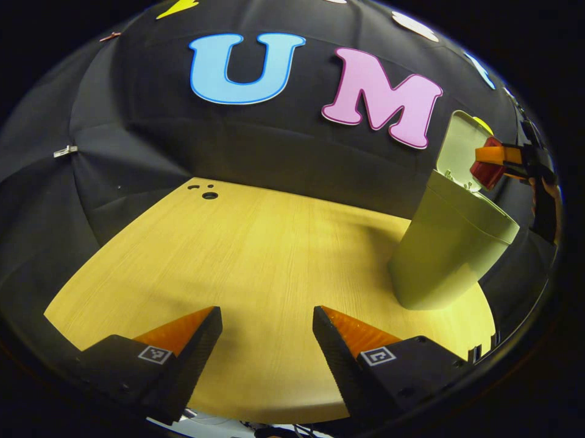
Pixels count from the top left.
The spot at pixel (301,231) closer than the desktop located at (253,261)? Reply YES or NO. NO
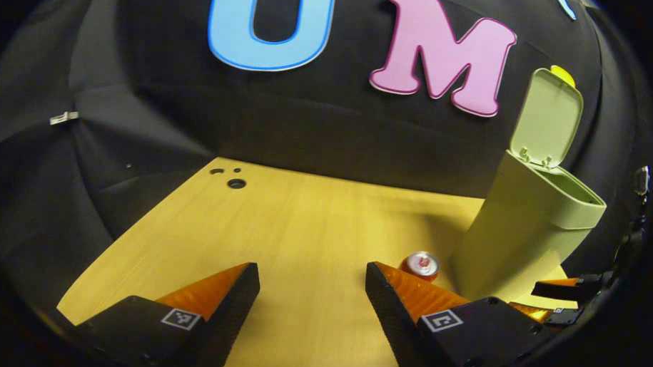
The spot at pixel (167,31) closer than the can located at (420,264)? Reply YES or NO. NO
